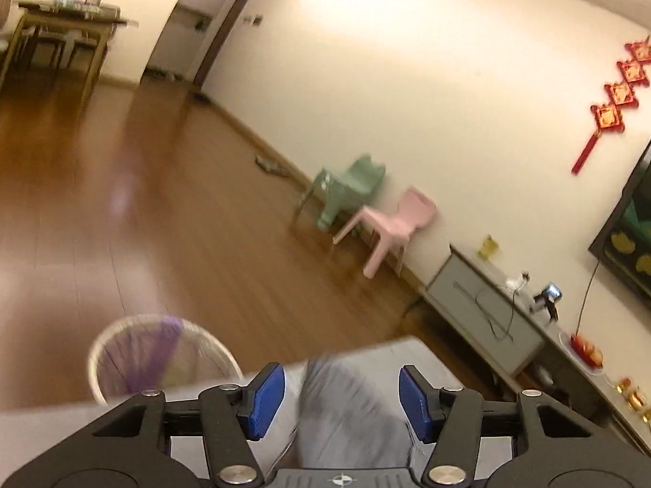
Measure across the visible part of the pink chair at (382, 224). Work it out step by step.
Actual size ≈ 35.8 cm
Endpoints: (362, 207), (407, 245)
Apparent size = √((407 - 362)² + (245 - 207)²) = 59 px
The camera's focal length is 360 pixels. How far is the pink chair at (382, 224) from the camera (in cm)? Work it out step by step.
Depth = focal length × actual size / apparent size = 360 × 35.8 / 59 = 218.4 cm
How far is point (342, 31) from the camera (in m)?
2.531
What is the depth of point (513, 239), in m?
1.806
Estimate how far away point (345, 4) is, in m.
2.489
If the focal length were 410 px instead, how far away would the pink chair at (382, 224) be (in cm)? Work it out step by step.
Depth = focal length × actual size / apparent size = 410 × 35.8 / 59 = 248.8 cm
